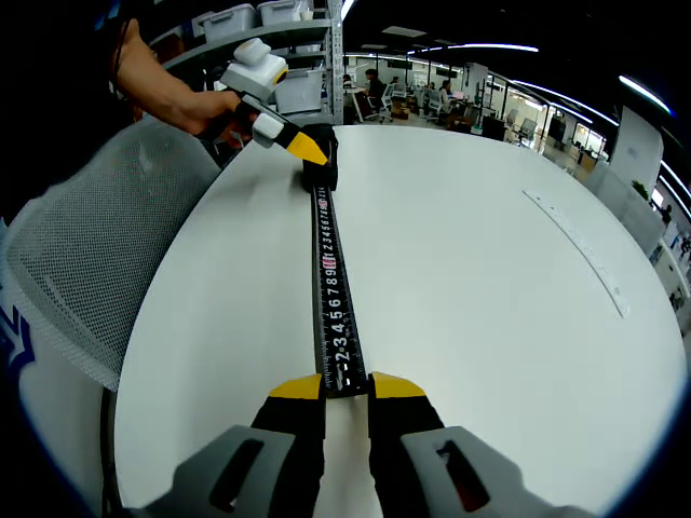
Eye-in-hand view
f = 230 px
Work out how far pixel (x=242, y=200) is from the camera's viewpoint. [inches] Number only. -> 11.5
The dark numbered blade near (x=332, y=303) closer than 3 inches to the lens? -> no
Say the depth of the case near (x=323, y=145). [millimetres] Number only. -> 260
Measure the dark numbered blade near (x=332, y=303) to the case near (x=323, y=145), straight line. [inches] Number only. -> 8.3
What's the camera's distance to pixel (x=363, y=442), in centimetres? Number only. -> 10.3
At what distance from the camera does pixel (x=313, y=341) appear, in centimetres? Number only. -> 15.2
